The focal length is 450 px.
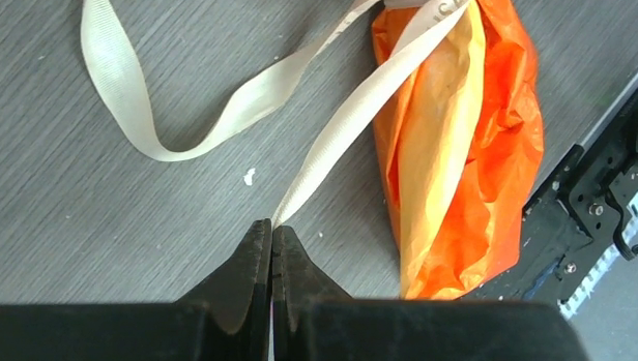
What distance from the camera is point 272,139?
257 millimetres

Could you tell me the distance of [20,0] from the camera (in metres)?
0.18

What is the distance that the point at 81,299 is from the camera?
0.23m

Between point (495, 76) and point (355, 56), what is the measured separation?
0.257 feet

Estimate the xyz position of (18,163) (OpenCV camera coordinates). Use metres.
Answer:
(-0.144, -0.008, 0.200)

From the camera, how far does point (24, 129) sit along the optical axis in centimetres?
19.8

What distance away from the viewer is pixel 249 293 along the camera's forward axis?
3.32 inches

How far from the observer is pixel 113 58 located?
0.21m

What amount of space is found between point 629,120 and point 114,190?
0.40m

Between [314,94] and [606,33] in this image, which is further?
[606,33]

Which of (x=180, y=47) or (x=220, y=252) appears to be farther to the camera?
(x=220, y=252)

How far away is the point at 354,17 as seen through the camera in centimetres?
22.6

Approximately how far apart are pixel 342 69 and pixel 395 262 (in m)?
0.14

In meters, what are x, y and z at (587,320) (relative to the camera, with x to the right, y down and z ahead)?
(0.250, 0.131, 0.443)

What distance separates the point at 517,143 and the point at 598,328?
29.2 centimetres

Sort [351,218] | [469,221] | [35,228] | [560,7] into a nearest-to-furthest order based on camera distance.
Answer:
[35,228], [469,221], [351,218], [560,7]

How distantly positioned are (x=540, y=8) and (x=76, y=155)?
31.5cm

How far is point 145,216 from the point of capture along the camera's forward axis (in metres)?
0.23

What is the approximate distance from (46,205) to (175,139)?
7.2cm

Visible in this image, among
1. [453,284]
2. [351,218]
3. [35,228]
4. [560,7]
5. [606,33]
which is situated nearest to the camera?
[35,228]

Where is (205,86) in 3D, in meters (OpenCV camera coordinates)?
(-0.060, -0.050, 0.231)

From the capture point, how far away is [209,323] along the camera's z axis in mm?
38

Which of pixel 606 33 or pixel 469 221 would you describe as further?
pixel 606 33
